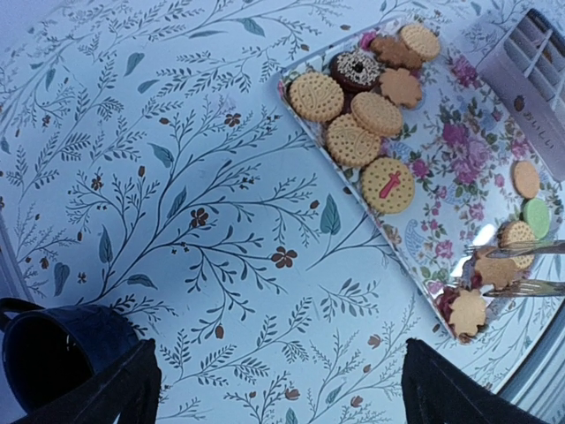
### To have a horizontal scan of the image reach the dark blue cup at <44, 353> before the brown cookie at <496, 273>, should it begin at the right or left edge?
left

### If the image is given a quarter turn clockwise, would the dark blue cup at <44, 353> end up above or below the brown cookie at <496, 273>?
above

